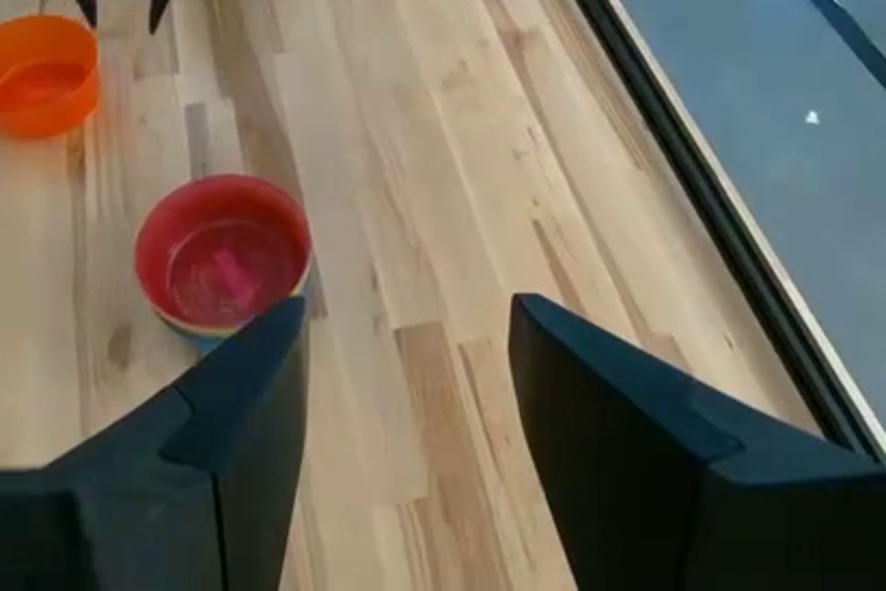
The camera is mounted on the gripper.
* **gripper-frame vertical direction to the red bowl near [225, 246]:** Down.
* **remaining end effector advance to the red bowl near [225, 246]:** 37.7 cm.
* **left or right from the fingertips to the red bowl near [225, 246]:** Left.
